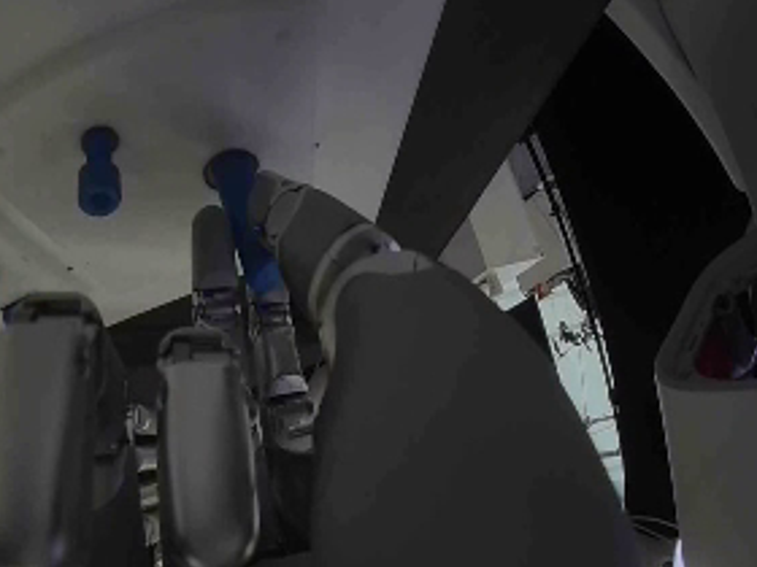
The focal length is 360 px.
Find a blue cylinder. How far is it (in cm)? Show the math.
Position in the image: (98, 179)
Opposite edges: (100, 128), (100, 214)
Apparent span = 214 − 128 = 86 px
True span ≈ 2.2 cm
Depth = focal length × true span ÷ apparent span = 360 × 2.2 ÷ 86 = 9.2 cm
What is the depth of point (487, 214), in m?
1.548
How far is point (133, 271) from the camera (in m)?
0.171
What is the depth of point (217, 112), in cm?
10.8
